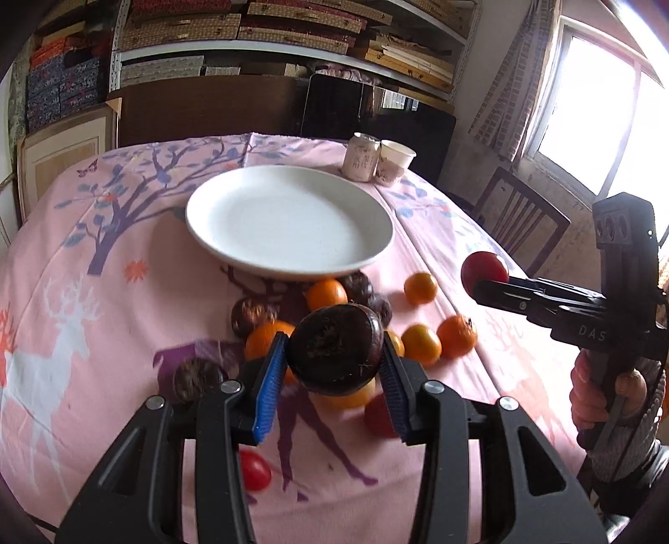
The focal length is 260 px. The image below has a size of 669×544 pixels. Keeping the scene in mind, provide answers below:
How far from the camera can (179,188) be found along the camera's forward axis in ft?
1.107

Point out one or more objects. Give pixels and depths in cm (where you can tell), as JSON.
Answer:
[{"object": "red apple", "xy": [484, 268], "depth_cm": 16.8}, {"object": "dark purple fruit", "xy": [335, 350], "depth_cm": 10.1}, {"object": "tabletop", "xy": [104, 317]}]

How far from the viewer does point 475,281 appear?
6.66 inches

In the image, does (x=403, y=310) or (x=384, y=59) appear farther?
(x=384, y=59)

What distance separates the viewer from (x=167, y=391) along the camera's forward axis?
0.152 m

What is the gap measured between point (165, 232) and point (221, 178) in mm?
117

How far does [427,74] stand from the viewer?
105.6cm

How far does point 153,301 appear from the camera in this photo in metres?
0.200

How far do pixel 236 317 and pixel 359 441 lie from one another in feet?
0.449

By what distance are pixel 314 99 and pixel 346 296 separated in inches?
42.71

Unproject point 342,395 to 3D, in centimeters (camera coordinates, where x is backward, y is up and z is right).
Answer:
(-10.0, -5.0, 0.5)

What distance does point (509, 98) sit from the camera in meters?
0.899

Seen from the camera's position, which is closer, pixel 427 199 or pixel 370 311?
pixel 370 311

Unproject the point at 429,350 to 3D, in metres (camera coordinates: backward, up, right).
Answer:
(-0.206, -0.065, 0.085)

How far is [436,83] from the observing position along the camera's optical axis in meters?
1.110

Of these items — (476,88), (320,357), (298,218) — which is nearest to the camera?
(320,357)

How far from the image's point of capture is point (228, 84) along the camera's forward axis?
32.19 inches

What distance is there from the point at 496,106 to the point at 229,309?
163.8cm
